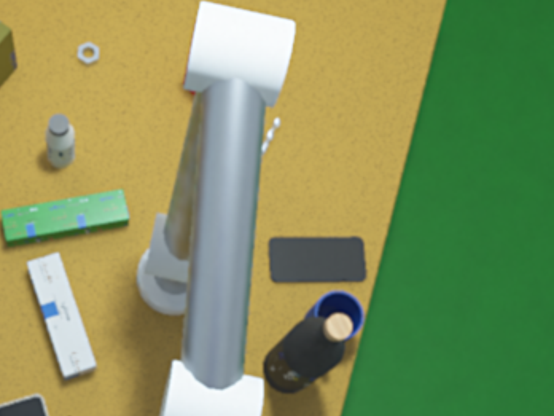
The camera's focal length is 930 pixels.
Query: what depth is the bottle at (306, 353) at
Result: 1.2 m.
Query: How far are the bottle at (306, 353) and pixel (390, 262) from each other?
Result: 1.0 m.
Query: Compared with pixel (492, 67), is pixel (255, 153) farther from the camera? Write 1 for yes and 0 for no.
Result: 0
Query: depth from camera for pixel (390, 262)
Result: 2.2 m.
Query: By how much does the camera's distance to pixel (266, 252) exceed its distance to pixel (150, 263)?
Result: 0.2 m.
